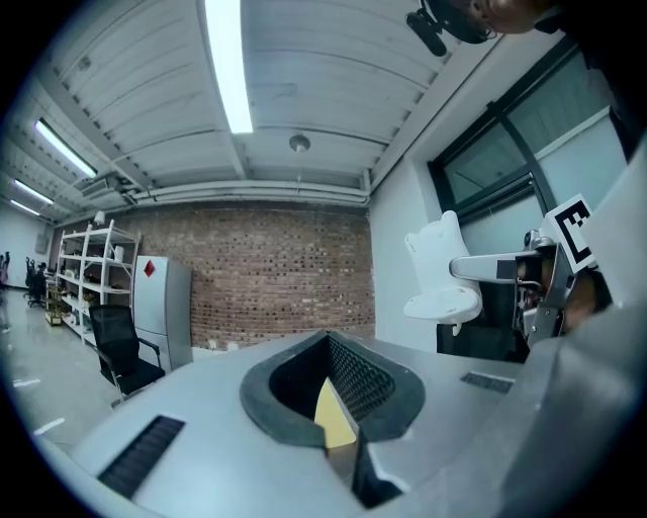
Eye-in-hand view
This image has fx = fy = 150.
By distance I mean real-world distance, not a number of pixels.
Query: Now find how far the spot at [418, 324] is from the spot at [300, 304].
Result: 1.36 m.
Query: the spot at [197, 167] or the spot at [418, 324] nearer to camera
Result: The spot at [418, 324].
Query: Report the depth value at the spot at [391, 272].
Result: 1.76 m.
